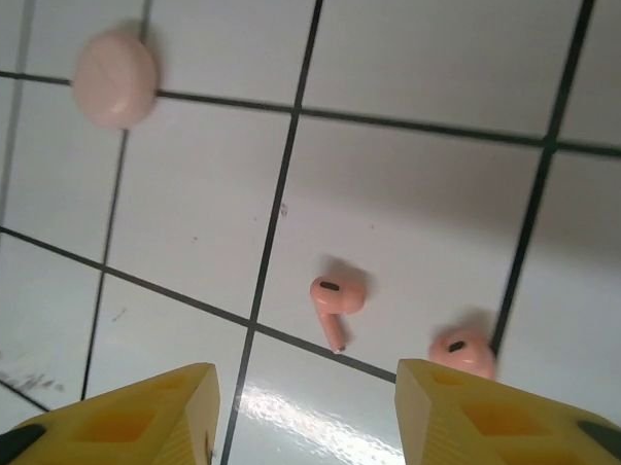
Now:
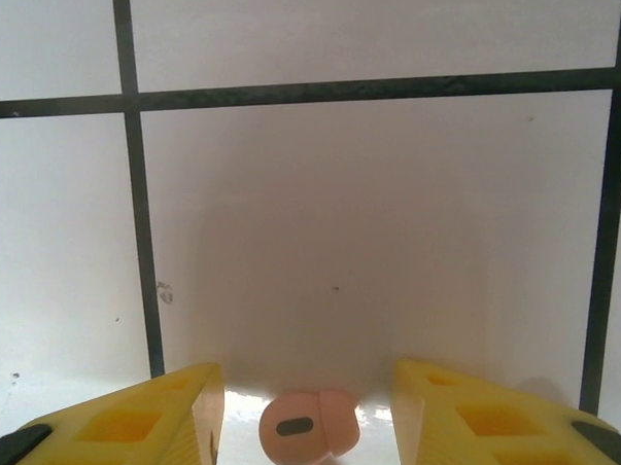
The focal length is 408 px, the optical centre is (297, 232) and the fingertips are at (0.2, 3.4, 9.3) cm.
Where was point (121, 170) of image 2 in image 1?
[281, 141]
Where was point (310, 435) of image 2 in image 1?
[335, 293]
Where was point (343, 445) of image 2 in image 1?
[352, 308]
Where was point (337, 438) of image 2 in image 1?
[349, 301]
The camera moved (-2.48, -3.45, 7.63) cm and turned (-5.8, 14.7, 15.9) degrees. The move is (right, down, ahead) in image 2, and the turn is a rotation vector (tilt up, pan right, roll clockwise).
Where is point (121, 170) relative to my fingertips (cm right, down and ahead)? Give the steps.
Match in image 1: (281, 141)
Lens distortion: small
With the camera's turn undone = (281, 141) rotated by (5.8, -14.7, -15.9) degrees = (139, 115)
Parallax in y = 115 − 170 = -55 px
Pixels from centre = 115 − 232 = -117 px
Depth = (focal length × move down − pixels from centre × move ahead) ÷ parallax = (408 × (-3.45) − (-117) × 7.63) ÷ (-55) = (-1407.6 − (-892.71)) ÷ (-55) = -514.89 ÷ (-55) = 9.4 cm
Right of the camera = (x − centre x) × depth ÷ focal length = (121 − 297) × 9.4 ÷ 408 = -4.1 cm
Down from the camera = (y − centre y) × depth ÷ focal length = (170 − 232) × 9.4 ÷ 408 = -1.4 cm
From the fingertips = (right, down, depth) − fingertips = (-4.1, -1.4, 9.4) − (0.2, 3.4, 9.3) = (-4.3, -4.8, 0.1) cm
Is that point where the fingertips would close? no
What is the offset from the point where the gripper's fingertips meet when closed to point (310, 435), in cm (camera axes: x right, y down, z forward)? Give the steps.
Match in image 1: (335, 293)
Lens distortion: small
With the camera's turn undone = (335, 293) rotated by (5.8, -14.7, -15.9) degrees = (241, 254)
Parallax in y = 254 − 435 = -181 px
Pixels from centre = 254 − 232 = 22 px
Depth = (focal length × move down − pixels from centre × move ahead) ÷ parallax = (408 × (-3.45) − 22 × 7.63) ÷ (-181) = (-1407.6 − 167.86) ÷ (-181) = -1575.46 ÷ (-181) = 8.7 cm
Right of the camera = (x − centre x) × depth ÷ focal length = (310 − 297) × 8.7 ÷ 408 = 0.3 cm
Down from the camera = (y − centre y) × depth ÷ focal length = (435 − 232) × 8.7 ÷ 408 = 4.3 cm
From the fingertips = (right, down, depth) − fingertips = (0.3, 4.3, 8.7) − (0.2, 3.4, 9.3) = (0.1, 0.9, -0.6) cm
Is that point where the fingertips would close? yes
